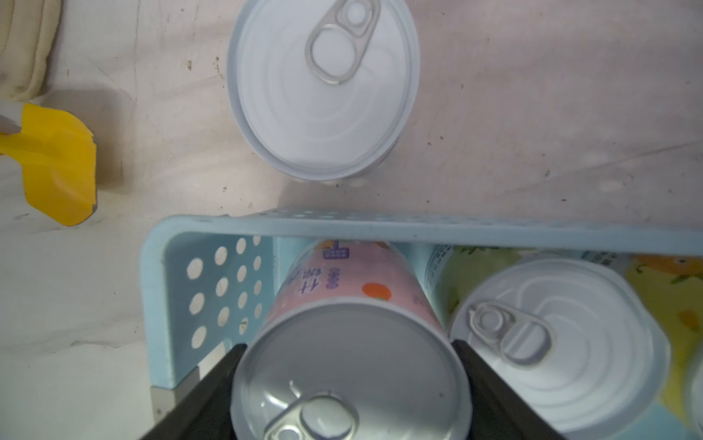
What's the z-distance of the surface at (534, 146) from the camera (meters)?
~0.142 m
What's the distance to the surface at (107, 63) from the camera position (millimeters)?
~170 mm
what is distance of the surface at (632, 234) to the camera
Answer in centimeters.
~6.9 cm
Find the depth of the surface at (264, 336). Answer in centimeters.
~7.4 cm
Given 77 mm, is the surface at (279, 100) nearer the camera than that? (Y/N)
N
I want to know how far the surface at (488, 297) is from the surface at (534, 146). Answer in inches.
~3.8 in
